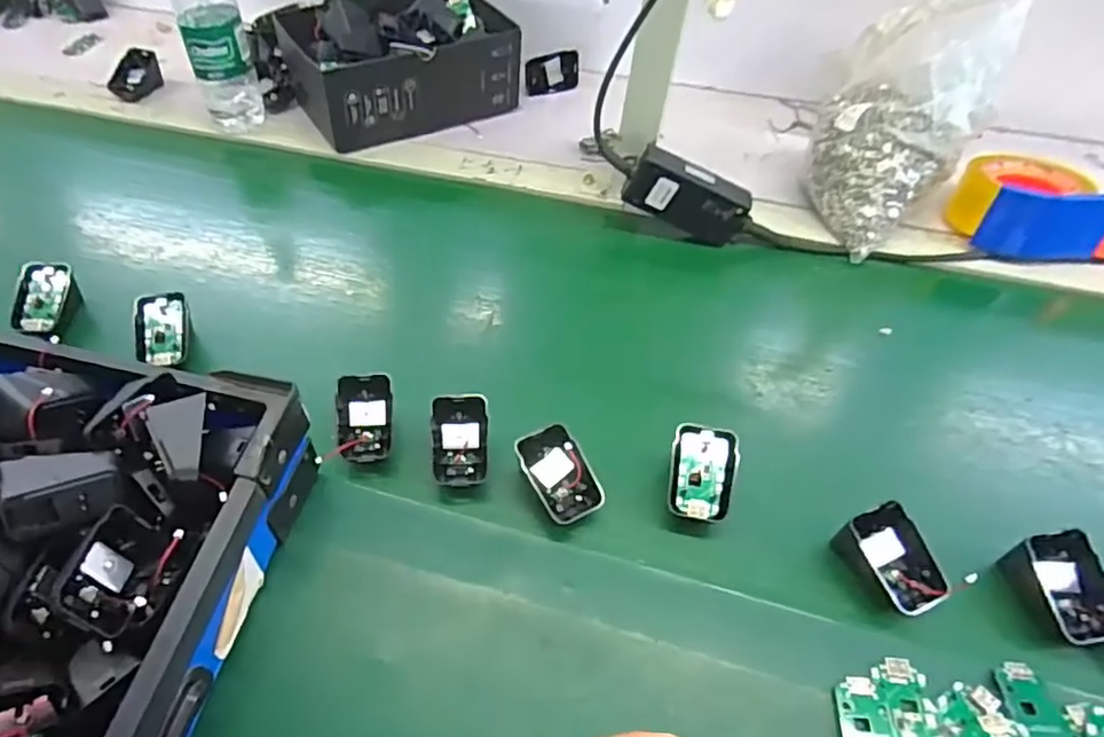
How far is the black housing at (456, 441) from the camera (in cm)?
49.8
